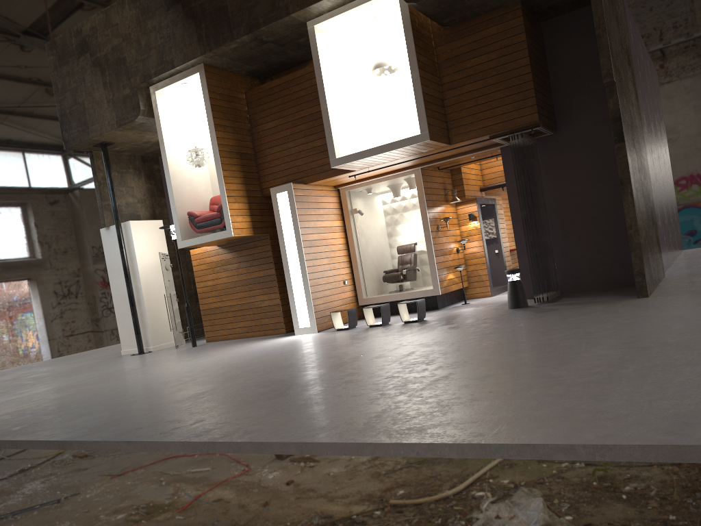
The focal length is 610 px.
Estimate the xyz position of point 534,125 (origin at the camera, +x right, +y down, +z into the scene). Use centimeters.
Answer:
(313, -285, 1033)

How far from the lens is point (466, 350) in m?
6.98

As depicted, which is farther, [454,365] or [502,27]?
[502,27]

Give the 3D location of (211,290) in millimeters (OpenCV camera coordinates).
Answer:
(-3286, -61, 14371)

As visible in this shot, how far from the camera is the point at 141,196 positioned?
15921 millimetres

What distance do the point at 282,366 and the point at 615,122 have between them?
6.04m

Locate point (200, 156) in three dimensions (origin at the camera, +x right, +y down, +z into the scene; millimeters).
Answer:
(-3426, -3132, 13886)

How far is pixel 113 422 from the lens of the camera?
620cm

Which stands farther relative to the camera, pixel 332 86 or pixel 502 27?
pixel 332 86

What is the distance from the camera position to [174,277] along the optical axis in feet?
54.2

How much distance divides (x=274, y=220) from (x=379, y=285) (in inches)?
116

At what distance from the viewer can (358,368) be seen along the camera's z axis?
702 cm

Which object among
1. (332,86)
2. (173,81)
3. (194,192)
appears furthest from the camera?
(194,192)

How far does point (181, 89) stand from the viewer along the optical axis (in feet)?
43.0

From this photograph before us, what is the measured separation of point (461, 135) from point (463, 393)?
23.1 ft

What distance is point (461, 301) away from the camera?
46.4 ft

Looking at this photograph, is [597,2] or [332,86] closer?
[597,2]

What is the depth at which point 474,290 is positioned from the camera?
46.4ft

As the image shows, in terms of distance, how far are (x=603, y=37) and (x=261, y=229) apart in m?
7.44

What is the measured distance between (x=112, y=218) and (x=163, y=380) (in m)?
7.63

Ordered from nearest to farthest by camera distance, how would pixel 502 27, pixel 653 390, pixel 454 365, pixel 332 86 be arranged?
pixel 653 390, pixel 454 365, pixel 502 27, pixel 332 86

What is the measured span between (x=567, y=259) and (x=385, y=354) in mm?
5428

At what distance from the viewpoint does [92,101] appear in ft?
44.7
